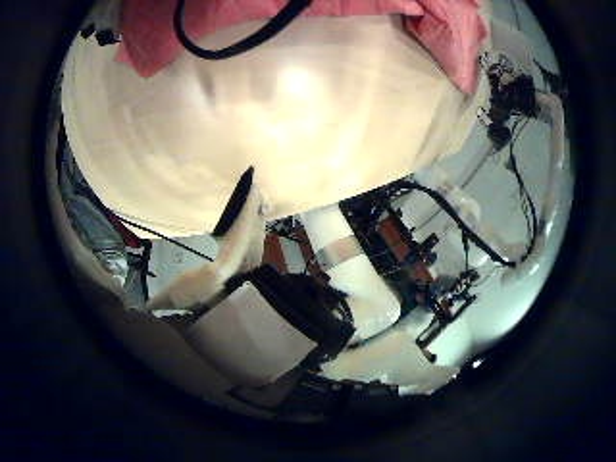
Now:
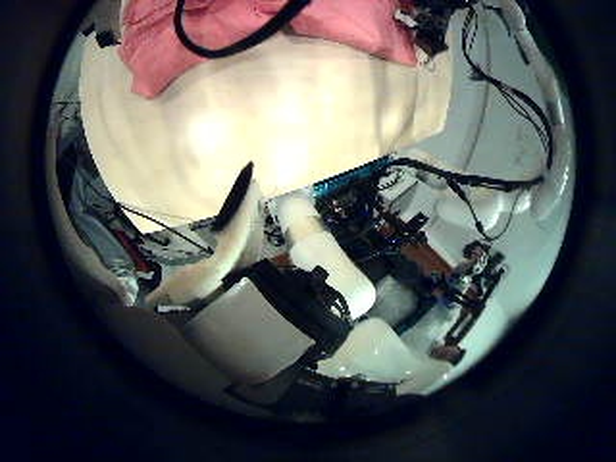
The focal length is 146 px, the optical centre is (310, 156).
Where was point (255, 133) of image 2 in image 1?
[317, 147]
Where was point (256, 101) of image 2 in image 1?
[335, 106]
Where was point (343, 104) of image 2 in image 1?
[410, 124]
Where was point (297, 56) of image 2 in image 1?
[396, 59]
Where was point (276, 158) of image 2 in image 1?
[328, 175]
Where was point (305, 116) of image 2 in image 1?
[376, 132]
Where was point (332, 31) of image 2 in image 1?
[450, 53]
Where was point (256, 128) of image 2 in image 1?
[322, 141]
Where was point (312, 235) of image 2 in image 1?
[353, 259]
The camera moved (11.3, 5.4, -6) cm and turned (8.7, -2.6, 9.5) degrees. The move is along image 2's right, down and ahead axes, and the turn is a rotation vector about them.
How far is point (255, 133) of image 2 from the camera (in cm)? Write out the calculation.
In image 1: (317, 147)
Lens distortion: small
Corrected for the turn = (317, 147) rotated by (-8.7, 2.6, -9.5) degrees = (324, 168)
Shift in x = 324 - 255 = 69 px
Pixels from centre = 324 - 310 = 14 px
Depth = (focal length · move right - pixels from centre · move ahead) / shift = (146 · 11.3 - 14 · (-6)) / 69 = (1649.8 - (-84)) / 69 = 1733.8 / 69 = 25.1 cm
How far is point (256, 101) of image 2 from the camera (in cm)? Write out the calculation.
In image 1: (335, 106)
Lens distortion: small
Corrected for the turn = (335, 106) rotated by (-8.7, 2.6, -9.5) degrees = (334, 126)
Shift in x = 334 - 256 = 78 px
Pixels from centre = 334 - 310 = 24 px
Depth = (focal length · move right - pixels from centre · move ahead) / shift = (146 · 11.3 - 24 · (-6)) / 78 = (1649.8 - (-144)) / 78 = 1793.8 / 78 = 23.0 cm
